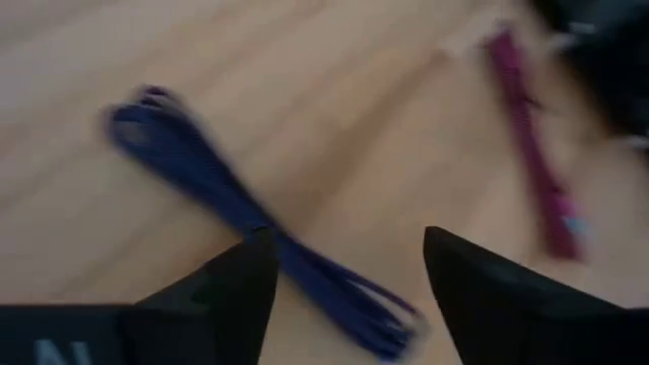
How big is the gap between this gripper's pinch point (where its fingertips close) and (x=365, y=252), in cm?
5.9

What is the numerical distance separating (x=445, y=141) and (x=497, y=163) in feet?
0.141

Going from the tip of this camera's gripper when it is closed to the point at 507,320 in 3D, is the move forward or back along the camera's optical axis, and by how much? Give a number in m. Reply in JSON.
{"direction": "back", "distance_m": 0.043}

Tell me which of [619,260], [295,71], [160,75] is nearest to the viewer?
[160,75]

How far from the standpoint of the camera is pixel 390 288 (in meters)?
0.168

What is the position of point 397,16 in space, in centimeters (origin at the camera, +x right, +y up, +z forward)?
(4.4, 10.7, 20.6)

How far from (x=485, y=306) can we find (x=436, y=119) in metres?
0.149

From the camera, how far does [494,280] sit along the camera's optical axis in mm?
70

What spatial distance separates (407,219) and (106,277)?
0.140 metres

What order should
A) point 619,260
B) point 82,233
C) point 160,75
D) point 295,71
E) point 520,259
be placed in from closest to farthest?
point 82,233, point 160,75, point 295,71, point 520,259, point 619,260

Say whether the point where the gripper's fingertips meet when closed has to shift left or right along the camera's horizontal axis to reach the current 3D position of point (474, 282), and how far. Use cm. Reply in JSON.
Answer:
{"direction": "right", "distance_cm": 2.5}

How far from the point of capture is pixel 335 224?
16.3cm

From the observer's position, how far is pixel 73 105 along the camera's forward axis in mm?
130

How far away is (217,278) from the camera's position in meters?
0.068

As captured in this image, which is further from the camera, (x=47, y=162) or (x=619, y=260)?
(x=619, y=260)

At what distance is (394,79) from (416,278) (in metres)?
0.115

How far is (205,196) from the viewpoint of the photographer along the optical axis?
5.39 inches

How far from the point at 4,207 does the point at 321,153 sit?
12.6cm

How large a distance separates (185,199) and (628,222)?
319 millimetres

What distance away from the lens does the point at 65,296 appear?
4.64 inches

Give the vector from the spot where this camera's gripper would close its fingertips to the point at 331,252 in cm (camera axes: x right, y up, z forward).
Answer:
(-0.8, -1.3, 5.0)

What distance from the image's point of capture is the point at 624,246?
0.809 feet

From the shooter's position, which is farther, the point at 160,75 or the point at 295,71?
the point at 295,71

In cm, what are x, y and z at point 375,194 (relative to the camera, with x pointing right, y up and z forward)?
(2.6, -0.4, 17.5)

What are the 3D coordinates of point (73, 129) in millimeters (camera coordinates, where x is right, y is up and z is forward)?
(-100, 22, 129)

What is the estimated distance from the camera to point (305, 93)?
171 millimetres
